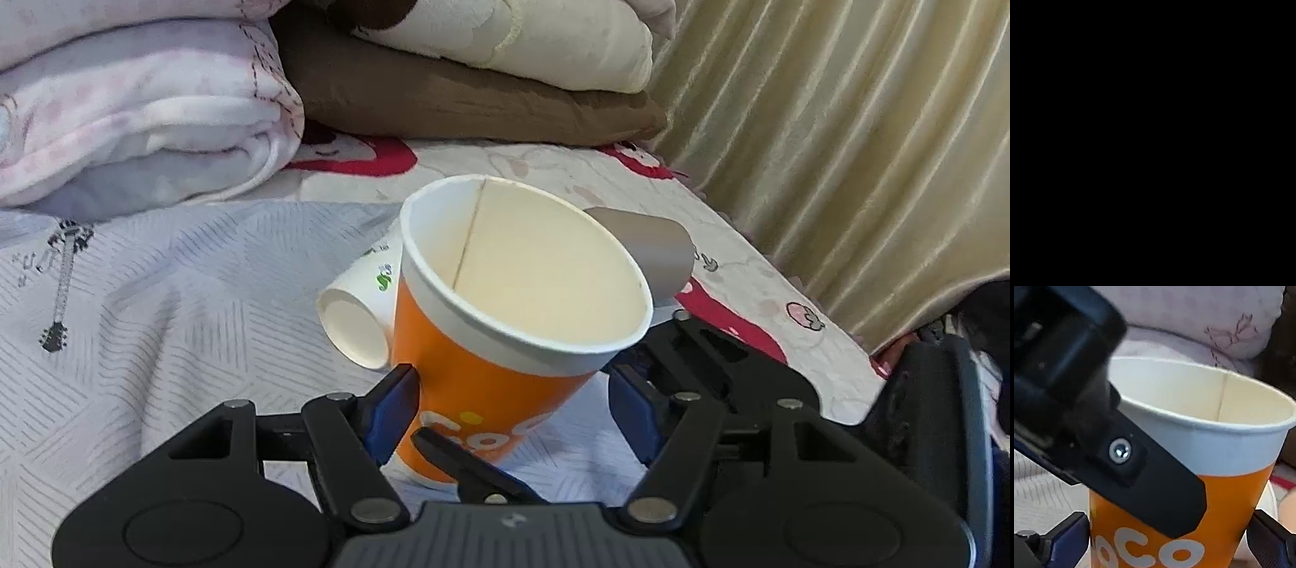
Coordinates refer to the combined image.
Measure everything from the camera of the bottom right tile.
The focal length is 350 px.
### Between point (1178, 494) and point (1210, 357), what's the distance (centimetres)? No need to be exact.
Approximately 37 cm.

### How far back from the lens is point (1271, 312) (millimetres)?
Approximately 406 mm.

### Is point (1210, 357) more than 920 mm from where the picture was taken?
No.

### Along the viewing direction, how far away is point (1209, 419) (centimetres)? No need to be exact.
Approximately 16 cm.

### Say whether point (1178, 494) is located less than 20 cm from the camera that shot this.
Yes.

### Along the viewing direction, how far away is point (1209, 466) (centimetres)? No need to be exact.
Approximately 9 cm.

